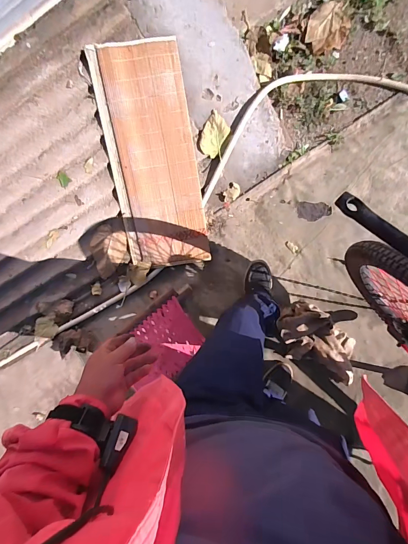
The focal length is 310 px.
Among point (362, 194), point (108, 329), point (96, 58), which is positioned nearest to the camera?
point (96, 58)

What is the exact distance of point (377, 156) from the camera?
1164 mm

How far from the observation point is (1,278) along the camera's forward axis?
4.179 feet

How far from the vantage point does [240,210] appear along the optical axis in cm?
123.5

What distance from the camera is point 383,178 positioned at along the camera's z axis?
1156 mm

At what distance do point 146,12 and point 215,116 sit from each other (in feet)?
1.257

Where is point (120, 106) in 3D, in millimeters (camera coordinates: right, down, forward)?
(-292, -578, 1090)

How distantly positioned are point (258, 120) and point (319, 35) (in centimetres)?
41.6

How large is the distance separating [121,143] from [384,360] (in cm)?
125.1

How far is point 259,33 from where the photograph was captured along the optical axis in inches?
46.65

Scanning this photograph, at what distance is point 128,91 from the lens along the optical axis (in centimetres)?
107.5

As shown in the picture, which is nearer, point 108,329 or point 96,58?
point 96,58

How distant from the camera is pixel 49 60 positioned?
3.383 feet

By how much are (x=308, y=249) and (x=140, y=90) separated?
0.840 metres

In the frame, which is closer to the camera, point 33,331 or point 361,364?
point 361,364

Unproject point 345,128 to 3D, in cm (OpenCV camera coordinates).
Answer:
(54.2, -55.3, 119.5)

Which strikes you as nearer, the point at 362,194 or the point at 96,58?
the point at 96,58

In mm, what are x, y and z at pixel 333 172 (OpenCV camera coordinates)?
(496, -381, 1189)

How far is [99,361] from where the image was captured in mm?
492

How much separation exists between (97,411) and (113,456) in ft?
0.202

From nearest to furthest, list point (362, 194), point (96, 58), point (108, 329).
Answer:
point (96, 58), point (362, 194), point (108, 329)

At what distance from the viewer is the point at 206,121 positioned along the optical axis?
1139mm

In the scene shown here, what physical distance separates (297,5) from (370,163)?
0.661m
